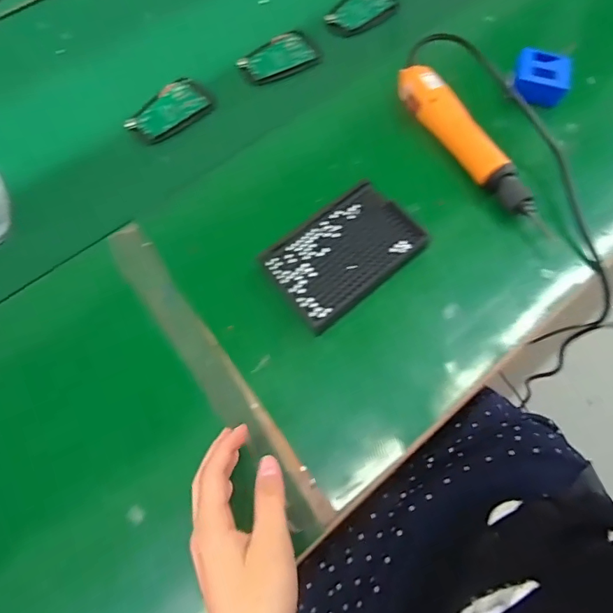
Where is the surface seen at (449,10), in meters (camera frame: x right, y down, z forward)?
(0.271, -0.562, 0.782)

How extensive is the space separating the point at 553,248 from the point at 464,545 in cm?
28.0

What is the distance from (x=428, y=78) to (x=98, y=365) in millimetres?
498

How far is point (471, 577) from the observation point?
15.42 inches

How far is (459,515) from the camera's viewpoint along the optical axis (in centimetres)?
42.6

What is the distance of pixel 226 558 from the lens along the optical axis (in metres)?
0.276

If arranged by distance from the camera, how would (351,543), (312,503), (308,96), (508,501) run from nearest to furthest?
1. (312,503)
2. (508,501)
3. (351,543)
4. (308,96)

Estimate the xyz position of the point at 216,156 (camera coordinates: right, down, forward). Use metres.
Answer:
(-0.134, -0.230, 0.681)

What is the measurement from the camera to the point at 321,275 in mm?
418

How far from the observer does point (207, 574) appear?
0.914 feet

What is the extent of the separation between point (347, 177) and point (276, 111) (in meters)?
0.150

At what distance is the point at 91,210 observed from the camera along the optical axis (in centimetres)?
61.4

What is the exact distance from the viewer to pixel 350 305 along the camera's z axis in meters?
0.406

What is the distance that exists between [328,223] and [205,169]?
0.322m

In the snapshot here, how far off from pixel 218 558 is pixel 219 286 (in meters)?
0.480

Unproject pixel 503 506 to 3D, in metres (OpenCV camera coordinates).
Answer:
(0.175, 0.173, 0.411)

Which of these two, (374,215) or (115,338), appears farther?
(115,338)

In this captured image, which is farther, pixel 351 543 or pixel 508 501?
pixel 351 543

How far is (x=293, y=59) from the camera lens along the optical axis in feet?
1.767

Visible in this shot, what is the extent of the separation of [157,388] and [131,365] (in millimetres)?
45

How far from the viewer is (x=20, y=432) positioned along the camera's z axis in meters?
0.477

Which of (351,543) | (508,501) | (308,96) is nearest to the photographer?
(508,501)

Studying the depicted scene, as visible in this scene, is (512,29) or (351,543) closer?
(351,543)
